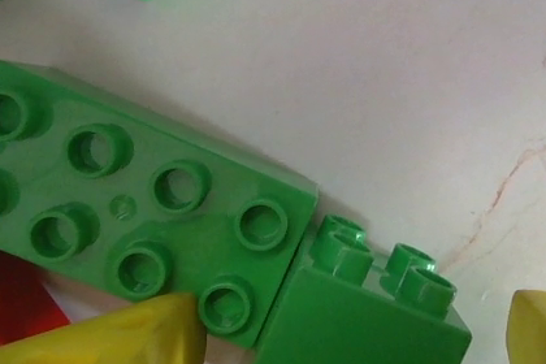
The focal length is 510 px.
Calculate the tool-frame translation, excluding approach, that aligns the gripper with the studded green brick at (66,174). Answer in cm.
Left: 5.1 centimeters, then up: 2.6 centimeters.
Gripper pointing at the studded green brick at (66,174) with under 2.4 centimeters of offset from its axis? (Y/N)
N
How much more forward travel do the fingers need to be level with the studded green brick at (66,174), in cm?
0.8 centimeters.
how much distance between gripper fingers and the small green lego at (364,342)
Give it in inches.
0.5 inches.
